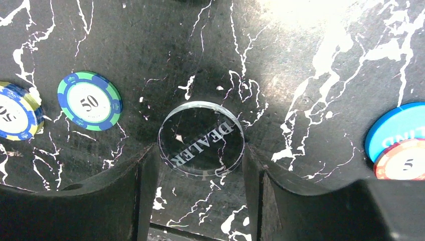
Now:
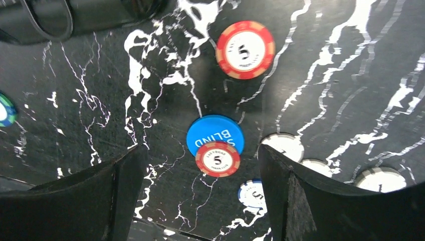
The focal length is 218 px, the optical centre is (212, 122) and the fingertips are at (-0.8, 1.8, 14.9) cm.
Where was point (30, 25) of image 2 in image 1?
out of view
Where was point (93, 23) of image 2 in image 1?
out of view
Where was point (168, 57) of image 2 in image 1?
[390, 19]
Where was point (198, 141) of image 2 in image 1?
[388, 140]
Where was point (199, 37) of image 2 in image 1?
out of view
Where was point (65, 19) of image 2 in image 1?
out of view
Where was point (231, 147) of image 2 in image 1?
out of view
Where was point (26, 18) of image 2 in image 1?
out of view
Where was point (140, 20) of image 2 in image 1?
out of view
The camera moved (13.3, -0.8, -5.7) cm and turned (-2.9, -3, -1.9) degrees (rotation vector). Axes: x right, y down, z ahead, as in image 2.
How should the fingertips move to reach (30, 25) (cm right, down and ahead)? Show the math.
In image 1: out of view, so can't triangulate
Depth: about 13.7 cm
Right of the camera: about -11.6 cm
Down from the camera: about -6.2 cm
From the fingertips = (right, down, depth) - fingertips = (-11.6, -6.2, 13.7) - (-0.8, 1.8, 14.9) = (-10.8, -8.0, -1.2) cm
Between the fingers? no
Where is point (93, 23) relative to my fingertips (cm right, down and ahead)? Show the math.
In image 1: out of view, so can't triangulate
Depth: about 13.7 cm
Right of the camera = (x - centre x) * depth / focal length = (93 - 212) * 13.7 / 218 = -7.5 cm
Down from the camera = (y - centre y) * depth / focal length = (23 - 122) * 13.7 / 218 = -6.2 cm
From the fingertips = (right, down, depth) - fingertips = (-7.5, -6.2, 13.7) - (-0.8, 1.8, 14.9) = (-6.7, -8.0, -1.2) cm
Between the fingers? no
